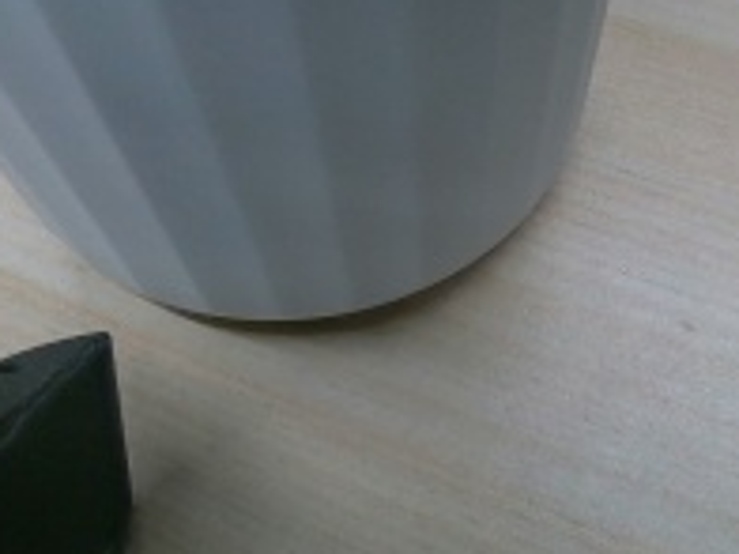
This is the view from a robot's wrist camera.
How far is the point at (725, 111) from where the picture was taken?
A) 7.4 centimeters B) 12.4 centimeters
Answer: B)
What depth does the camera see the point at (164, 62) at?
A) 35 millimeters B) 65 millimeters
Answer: B)
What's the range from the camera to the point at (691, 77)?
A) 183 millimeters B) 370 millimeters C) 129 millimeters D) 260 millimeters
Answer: C)
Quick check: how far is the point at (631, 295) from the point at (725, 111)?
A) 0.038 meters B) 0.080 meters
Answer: A)
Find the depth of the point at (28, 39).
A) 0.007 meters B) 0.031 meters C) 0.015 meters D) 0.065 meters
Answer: D)
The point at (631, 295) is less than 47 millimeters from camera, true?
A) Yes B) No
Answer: B)
